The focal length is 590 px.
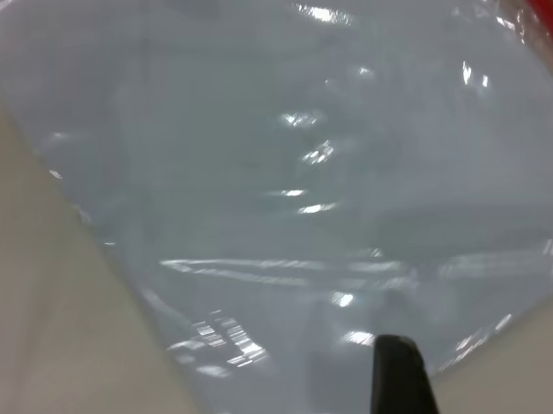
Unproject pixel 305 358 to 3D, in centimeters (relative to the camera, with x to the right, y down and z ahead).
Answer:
(1.4, 7.3, 28.4)

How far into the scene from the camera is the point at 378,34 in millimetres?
294

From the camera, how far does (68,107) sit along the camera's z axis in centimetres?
31.3

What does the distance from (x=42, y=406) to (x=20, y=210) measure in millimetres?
101

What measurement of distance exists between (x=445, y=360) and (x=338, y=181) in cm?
9.8

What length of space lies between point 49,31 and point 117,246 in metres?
0.121

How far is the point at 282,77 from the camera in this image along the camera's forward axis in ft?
0.979

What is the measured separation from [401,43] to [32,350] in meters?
0.239

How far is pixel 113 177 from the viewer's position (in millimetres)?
306

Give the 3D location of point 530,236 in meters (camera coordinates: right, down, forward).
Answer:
(0.117, 0.014, 0.276)

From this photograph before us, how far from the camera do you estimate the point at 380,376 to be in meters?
0.108

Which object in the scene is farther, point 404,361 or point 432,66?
point 432,66

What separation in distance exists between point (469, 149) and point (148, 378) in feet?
0.626

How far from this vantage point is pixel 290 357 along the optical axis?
0.935 feet

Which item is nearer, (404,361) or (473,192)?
(404,361)

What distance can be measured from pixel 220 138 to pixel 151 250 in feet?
0.218

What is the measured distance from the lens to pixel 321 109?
294 mm

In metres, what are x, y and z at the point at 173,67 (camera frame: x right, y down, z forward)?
(-0.053, -0.071, 0.307)

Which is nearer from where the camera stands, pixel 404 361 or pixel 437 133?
pixel 404 361

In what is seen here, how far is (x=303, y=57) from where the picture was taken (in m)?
0.298

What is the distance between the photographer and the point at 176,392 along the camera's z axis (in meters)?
0.291
